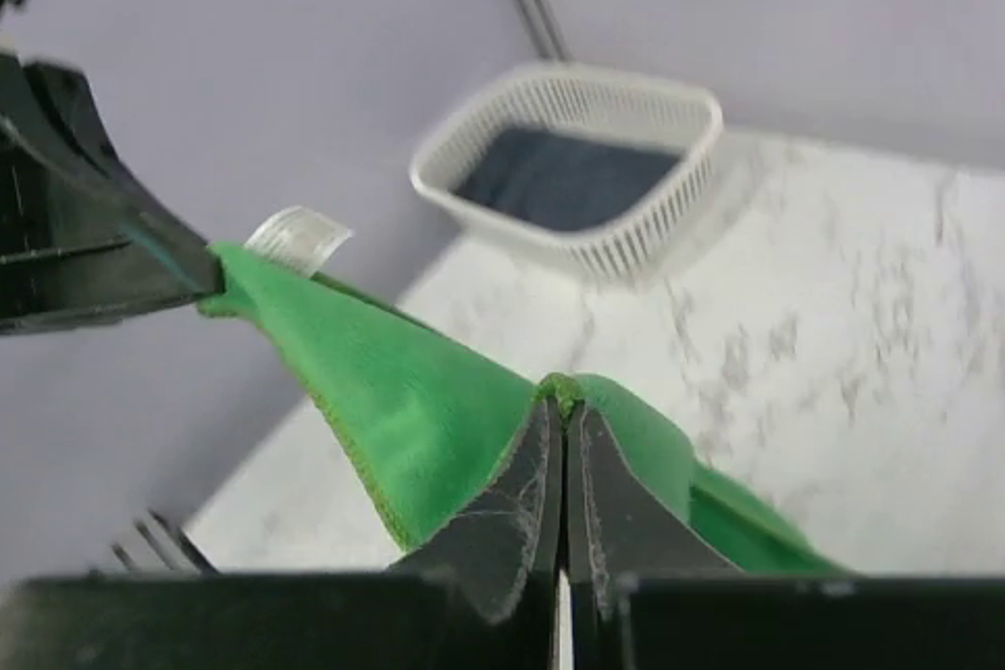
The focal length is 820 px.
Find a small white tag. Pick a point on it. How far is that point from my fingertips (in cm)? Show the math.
Where the fingertips would meet: pixel (566, 428), depth ≈ 14.9 cm
Small white tag: pixel (296, 238), depth ≈ 28.7 cm
Ahead = object depth - fingertip depth = 28.7 - 14.9 = 13.8 cm
Right of the fingertips ≈ -9.7 cm
Down from the fingertips ≈ -4.8 cm
Total distance = sqrt(ahead^2 + right^2 + down^2) = sqrt(13.8^2 + (-9.7)^2 + (-4.8)^2) = 17.5 cm
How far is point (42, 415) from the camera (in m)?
0.76
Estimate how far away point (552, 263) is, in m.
0.85
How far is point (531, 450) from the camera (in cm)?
12.0
